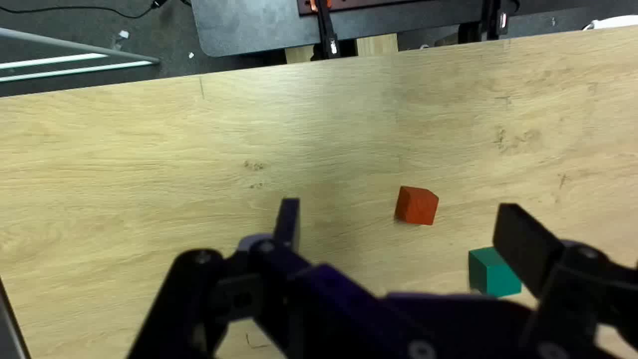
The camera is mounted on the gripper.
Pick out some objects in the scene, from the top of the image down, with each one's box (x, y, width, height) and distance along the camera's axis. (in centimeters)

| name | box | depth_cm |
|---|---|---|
| red cube | [395, 186, 44, 39] | 47.7 |
| green cube | [469, 247, 53, 50] | 49.8 |

